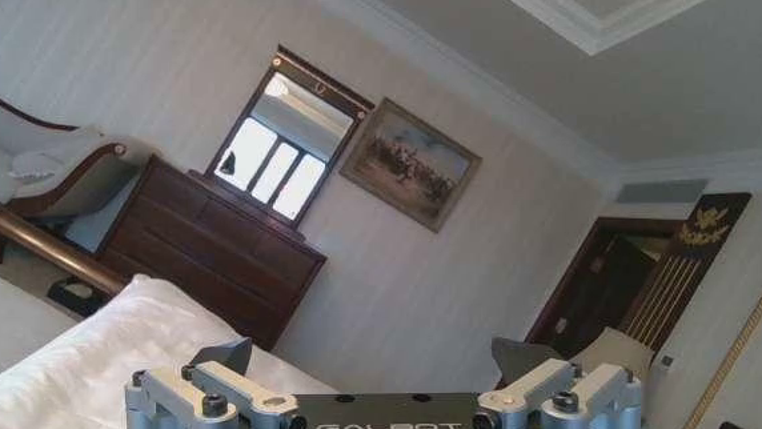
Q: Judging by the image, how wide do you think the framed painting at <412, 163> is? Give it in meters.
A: 0.82 metres.
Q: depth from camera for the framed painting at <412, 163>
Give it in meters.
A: 3.54 metres.
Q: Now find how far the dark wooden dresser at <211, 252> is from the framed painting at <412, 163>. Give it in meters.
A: 1.45 metres.
